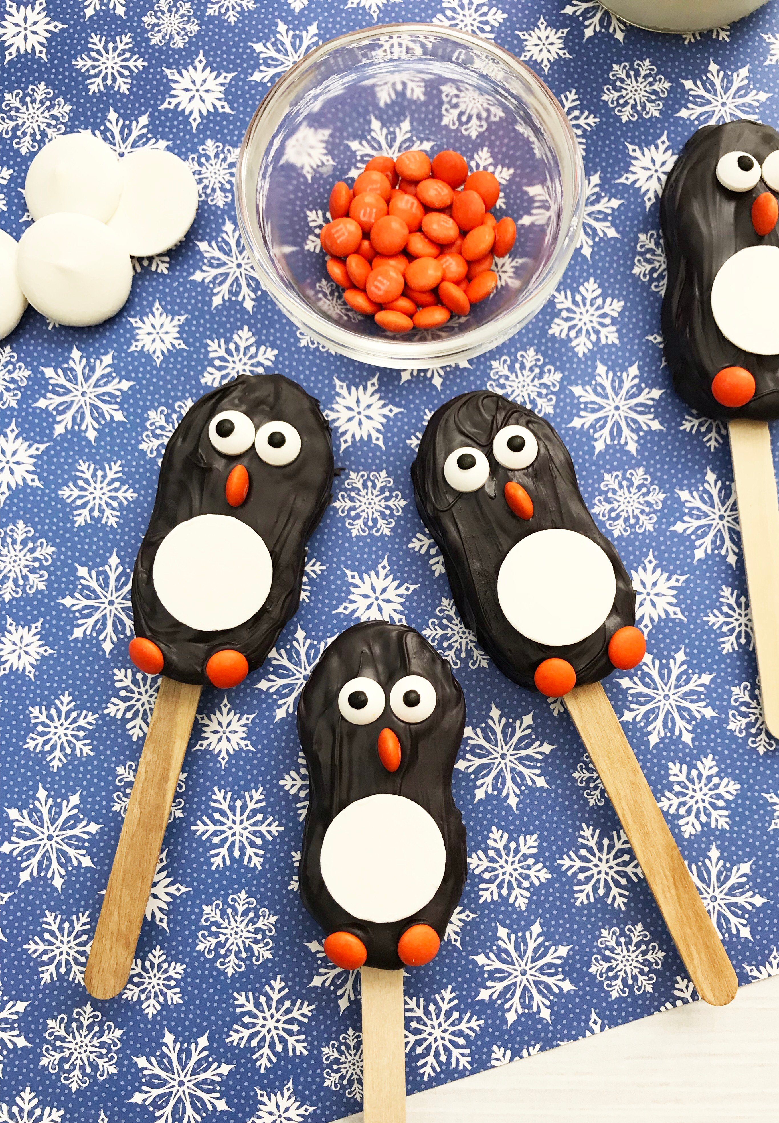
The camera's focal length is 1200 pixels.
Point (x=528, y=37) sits thirty centimetres from the camera.
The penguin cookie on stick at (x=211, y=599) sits twenty-seven centimetres from the camera.
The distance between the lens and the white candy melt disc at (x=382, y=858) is twenty-six centimetres.
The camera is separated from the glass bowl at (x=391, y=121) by twenty-nine centimetres.
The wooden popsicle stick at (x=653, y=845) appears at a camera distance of twenty-seven centimetres.
